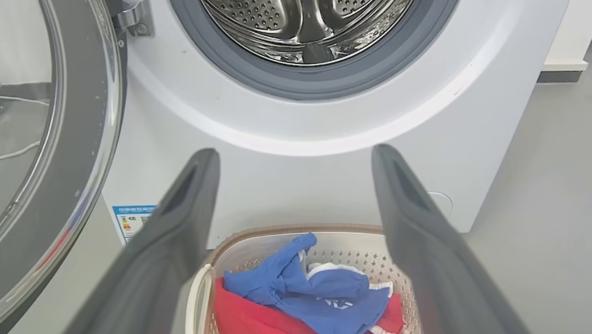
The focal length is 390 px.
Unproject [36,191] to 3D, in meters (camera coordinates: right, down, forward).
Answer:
(-0.215, 0.020, 0.325)

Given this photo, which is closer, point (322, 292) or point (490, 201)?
point (322, 292)

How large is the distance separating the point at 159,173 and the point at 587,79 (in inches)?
54.38

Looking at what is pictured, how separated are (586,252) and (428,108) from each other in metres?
0.48

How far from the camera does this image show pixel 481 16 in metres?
0.45

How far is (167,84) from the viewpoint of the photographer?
0.48m

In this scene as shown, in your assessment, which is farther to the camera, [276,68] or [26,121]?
[276,68]

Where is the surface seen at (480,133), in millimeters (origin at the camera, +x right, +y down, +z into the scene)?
(267, -48, 547)

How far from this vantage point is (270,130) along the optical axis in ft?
1.75

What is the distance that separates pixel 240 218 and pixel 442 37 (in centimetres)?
39.9

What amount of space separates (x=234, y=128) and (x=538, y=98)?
40.61 inches

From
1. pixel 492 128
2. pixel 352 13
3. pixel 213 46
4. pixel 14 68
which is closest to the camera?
pixel 14 68

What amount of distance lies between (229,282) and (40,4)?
349mm

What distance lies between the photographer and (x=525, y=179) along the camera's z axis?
86.3 cm

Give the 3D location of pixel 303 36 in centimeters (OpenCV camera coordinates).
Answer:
(1.5, -29.2, 84.2)

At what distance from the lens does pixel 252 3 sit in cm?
78.2

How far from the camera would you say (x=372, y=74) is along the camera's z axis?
1.611ft

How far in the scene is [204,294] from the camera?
1.598 ft

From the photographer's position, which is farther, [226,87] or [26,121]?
[226,87]

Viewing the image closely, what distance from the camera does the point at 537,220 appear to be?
77.2 cm

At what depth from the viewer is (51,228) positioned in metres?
0.31

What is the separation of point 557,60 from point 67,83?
134.8 centimetres

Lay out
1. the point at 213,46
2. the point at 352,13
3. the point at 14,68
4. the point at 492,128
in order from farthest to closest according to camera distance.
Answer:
the point at 352,13, the point at 492,128, the point at 213,46, the point at 14,68
